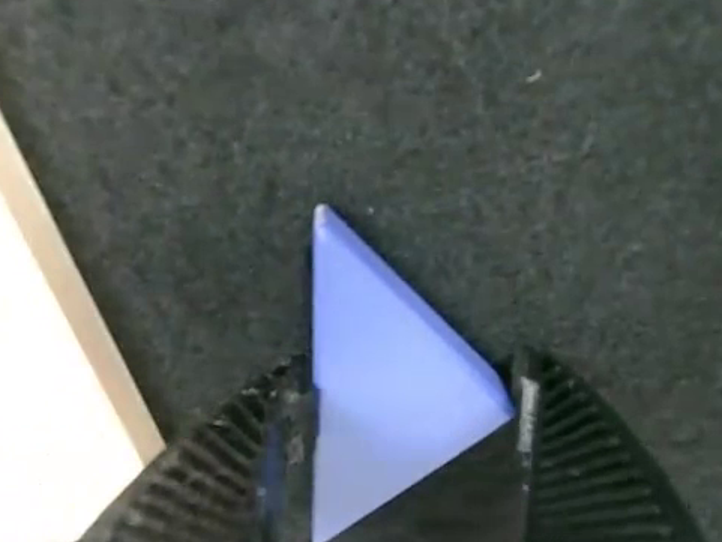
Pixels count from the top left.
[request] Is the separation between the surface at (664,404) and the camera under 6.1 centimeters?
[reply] Nope.
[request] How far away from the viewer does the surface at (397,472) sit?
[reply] Its depth is about 11.8 centimeters.
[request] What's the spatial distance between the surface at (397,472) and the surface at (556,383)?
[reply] They're about 3.2 centimeters apart.
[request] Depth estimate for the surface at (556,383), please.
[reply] Estimated at 10.8 centimeters.
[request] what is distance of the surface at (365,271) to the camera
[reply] Roughly 10.2 centimeters from the viewpoint.
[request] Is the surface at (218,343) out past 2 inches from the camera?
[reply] Yep.
